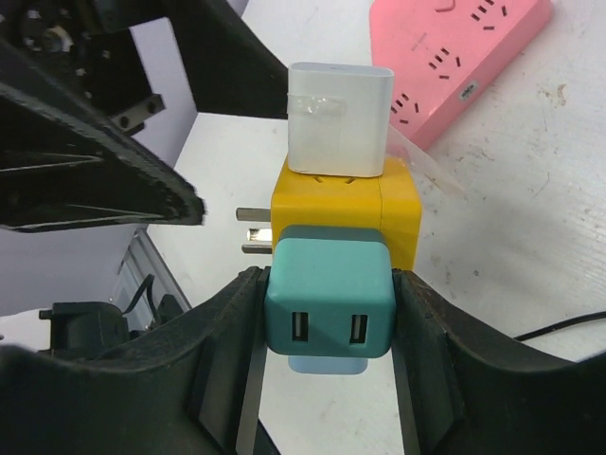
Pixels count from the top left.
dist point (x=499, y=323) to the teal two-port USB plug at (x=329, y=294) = 17.5 cm
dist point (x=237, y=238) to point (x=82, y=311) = 17.2 cm
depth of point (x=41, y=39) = 17.6 cm
